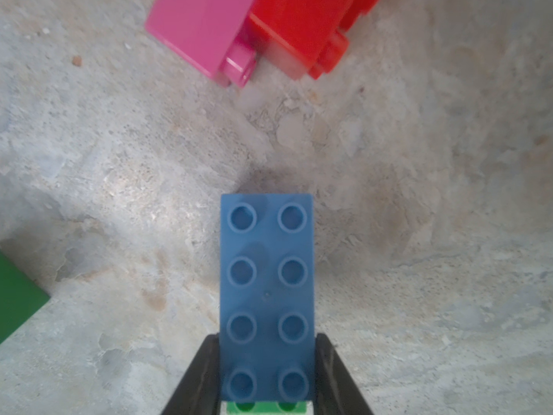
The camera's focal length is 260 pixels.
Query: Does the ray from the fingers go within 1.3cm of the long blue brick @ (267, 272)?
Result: No.
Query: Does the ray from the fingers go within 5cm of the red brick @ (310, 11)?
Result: No.
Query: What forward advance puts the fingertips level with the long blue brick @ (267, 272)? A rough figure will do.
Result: Roughly 1cm.
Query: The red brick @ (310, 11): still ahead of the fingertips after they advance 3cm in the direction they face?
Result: No.
